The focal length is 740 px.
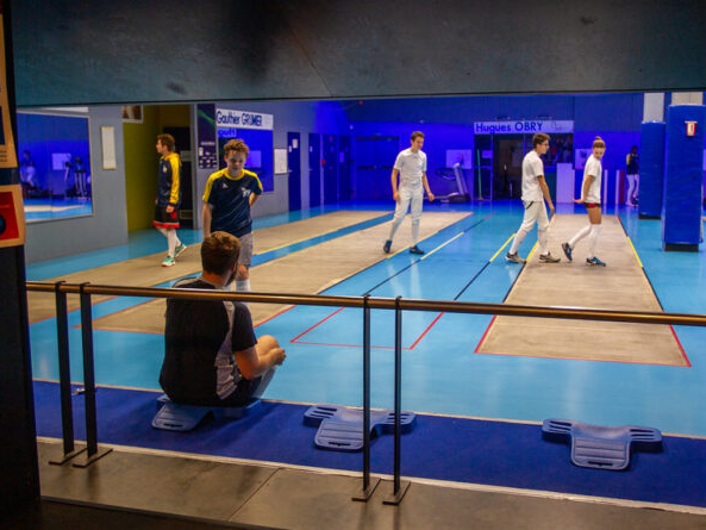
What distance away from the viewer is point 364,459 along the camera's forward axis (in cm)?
338

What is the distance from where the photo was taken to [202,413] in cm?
446

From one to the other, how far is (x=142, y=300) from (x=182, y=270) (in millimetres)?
1871

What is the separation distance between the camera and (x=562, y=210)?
21.4 meters

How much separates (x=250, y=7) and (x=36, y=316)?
505 cm

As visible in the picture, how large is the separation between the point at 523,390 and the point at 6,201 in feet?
11.4

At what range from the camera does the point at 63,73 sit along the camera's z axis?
4.64m

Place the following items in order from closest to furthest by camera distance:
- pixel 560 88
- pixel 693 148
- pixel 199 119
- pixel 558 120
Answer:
pixel 560 88, pixel 693 148, pixel 199 119, pixel 558 120

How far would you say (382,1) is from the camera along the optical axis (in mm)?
3446

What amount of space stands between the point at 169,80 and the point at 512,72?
2.01m

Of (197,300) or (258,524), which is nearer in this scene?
(258,524)

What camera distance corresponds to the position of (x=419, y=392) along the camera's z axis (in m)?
5.11

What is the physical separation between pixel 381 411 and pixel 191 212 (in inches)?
496

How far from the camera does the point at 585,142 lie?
2409 cm

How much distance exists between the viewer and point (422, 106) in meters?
25.3

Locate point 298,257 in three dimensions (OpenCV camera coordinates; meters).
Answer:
(-0.82, -0.11, 11.30)

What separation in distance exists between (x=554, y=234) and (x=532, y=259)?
389 cm

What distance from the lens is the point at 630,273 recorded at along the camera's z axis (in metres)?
9.66

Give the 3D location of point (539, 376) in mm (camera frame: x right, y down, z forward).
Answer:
(1369, 820, 5396)

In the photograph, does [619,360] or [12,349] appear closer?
[12,349]

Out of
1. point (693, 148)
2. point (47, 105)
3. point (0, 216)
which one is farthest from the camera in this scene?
point (693, 148)

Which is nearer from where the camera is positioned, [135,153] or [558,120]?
[135,153]

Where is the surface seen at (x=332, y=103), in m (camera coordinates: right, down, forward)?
(-0.65, -5.23, 24.08)
